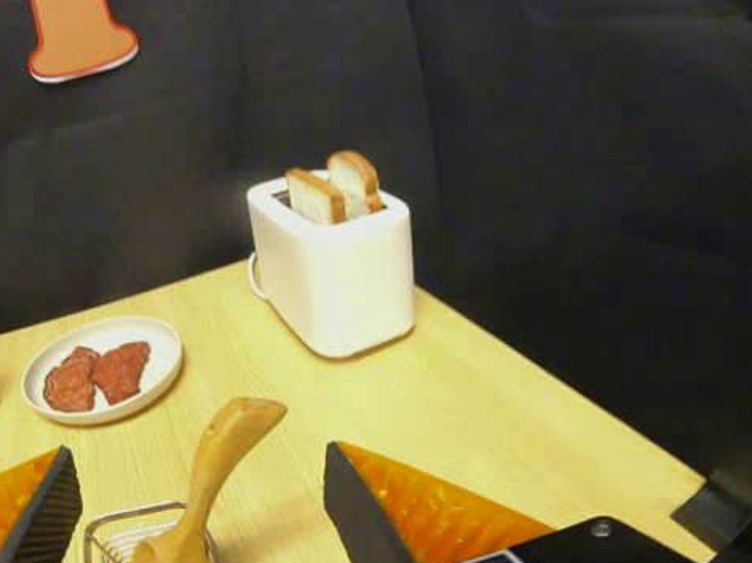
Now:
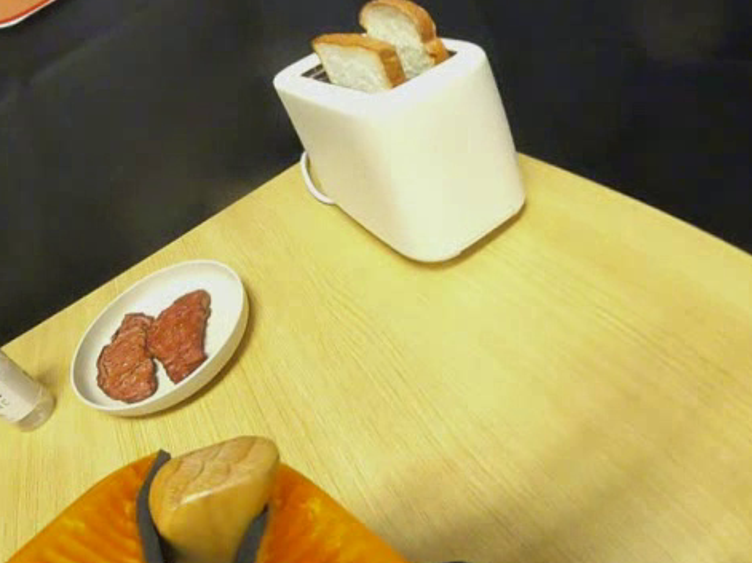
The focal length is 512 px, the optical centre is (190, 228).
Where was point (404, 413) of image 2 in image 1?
[280, 456]
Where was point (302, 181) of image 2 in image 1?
[246, 275]
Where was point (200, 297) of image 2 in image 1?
[142, 346]
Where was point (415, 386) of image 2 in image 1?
[293, 439]
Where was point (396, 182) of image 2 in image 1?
[317, 291]
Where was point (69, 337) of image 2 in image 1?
[24, 352]
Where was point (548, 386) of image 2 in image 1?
[391, 454]
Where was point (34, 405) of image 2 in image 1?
out of view
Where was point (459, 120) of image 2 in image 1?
[376, 258]
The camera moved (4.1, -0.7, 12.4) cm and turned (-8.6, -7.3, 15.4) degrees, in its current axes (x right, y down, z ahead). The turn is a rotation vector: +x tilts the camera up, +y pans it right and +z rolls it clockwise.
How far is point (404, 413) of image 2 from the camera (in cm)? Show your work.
In image 1: (280, 456)
Lens distortion: too large to triangulate
Estimated depth ≈ 29.4 cm
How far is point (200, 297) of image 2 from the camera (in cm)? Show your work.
In image 1: (142, 346)
Lens distortion: too large to triangulate
Estimated depth ≈ 52.3 cm
